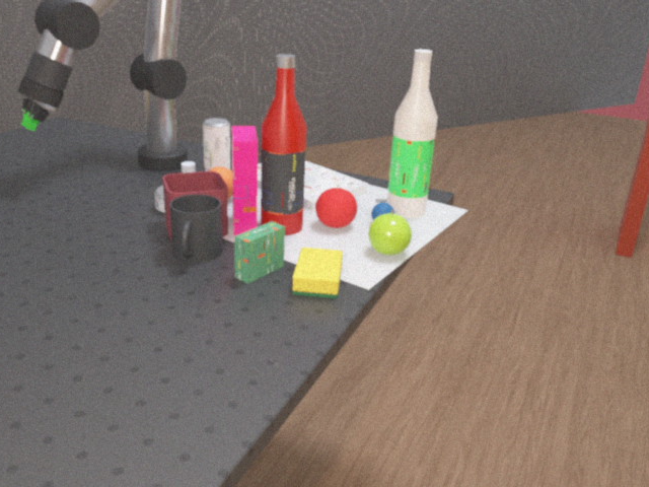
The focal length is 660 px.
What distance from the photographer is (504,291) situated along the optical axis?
8.387ft

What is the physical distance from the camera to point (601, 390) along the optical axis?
2.03 meters

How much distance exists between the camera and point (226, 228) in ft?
3.73

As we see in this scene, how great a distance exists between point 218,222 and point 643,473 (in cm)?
135.3

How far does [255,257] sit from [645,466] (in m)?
1.33

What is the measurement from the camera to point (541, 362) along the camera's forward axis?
214.3 cm

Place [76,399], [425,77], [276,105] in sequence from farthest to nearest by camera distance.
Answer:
[425,77], [276,105], [76,399]

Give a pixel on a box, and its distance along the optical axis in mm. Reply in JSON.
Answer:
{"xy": [259, 252], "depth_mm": 990}

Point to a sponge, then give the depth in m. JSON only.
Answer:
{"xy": [317, 273], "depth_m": 0.968}

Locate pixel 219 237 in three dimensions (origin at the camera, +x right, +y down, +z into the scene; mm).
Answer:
(-169, -9, 1058)

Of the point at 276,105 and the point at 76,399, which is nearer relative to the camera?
the point at 76,399

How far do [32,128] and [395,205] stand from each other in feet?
2.28

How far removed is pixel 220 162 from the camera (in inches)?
51.92

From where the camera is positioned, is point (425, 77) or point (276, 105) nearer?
point (276, 105)

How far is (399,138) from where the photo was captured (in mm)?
1199

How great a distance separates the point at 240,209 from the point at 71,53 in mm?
439

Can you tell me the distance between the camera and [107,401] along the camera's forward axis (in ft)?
2.41

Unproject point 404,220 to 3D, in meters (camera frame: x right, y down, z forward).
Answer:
(0.130, -0.038, 1.083)

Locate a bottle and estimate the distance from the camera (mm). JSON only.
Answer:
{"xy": [413, 143], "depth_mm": 1188}

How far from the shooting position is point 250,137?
42.94 inches
